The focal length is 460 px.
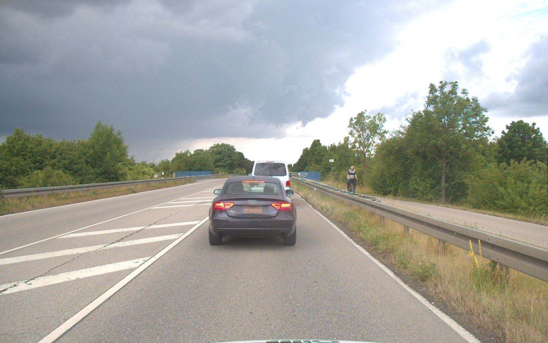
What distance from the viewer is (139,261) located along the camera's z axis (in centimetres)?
769

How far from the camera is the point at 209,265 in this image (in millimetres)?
7586

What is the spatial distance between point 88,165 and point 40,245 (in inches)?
1078

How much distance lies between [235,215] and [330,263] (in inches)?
81.6

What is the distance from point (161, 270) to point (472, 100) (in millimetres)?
20037

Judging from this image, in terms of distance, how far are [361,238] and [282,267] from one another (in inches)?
138

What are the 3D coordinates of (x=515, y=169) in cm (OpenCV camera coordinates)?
(991, 4, 1925)

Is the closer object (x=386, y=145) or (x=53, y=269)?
(x=53, y=269)

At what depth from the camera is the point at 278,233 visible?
877cm

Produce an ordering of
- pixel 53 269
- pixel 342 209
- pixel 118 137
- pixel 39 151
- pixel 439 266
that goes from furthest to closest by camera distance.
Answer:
pixel 118 137 > pixel 39 151 > pixel 342 209 > pixel 53 269 > pixel 439 266

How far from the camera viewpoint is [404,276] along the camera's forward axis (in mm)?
6725

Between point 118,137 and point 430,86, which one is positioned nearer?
point 430,86

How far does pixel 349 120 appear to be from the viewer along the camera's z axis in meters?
40.0

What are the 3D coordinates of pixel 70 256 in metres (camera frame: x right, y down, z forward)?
(-3.66, 1.47, 8.12)

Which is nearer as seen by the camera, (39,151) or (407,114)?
(407,114)

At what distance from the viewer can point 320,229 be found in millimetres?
12232

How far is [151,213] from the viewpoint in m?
16.2

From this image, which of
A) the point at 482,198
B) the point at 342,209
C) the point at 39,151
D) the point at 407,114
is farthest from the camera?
the point at 39,151

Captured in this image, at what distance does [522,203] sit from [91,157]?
101 ft

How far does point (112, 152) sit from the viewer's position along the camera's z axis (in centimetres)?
3719

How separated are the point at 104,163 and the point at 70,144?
2.90m

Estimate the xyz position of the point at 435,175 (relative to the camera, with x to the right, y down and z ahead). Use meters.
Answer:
(8.41, 0.34, 24.73)

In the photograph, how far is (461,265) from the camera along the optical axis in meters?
6.43
